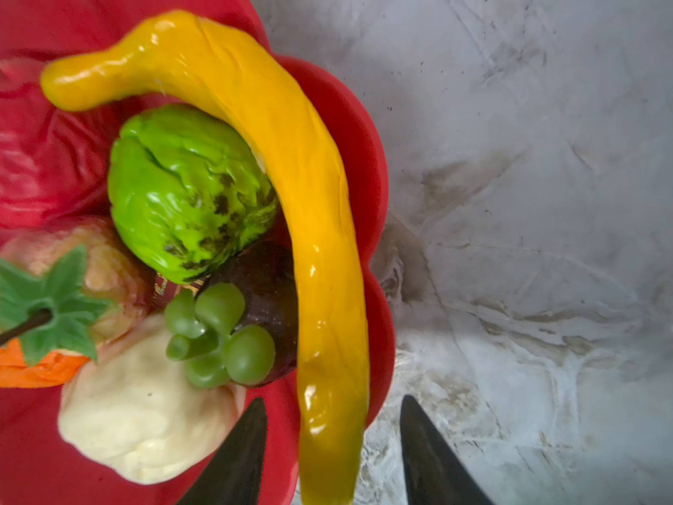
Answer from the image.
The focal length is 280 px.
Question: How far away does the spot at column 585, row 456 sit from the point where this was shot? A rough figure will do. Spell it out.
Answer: Sixteen centimetres

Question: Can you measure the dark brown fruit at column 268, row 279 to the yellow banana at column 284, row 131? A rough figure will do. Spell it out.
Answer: Five centimetres

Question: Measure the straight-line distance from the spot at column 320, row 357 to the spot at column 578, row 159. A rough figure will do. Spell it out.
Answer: Seventeen centimetres

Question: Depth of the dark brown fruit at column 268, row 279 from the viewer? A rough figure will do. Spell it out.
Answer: Eleven centimetres

